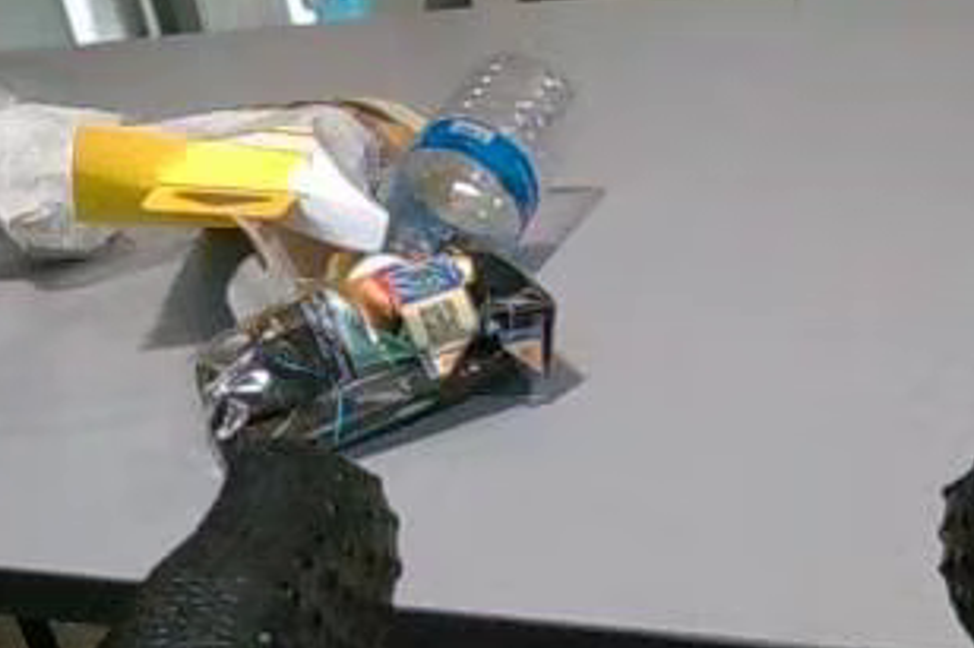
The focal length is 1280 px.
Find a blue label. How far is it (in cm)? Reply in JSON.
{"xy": [469, 137], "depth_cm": 42.4}
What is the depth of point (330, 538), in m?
0.09
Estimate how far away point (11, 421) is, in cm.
38.2
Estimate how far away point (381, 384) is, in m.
0.33
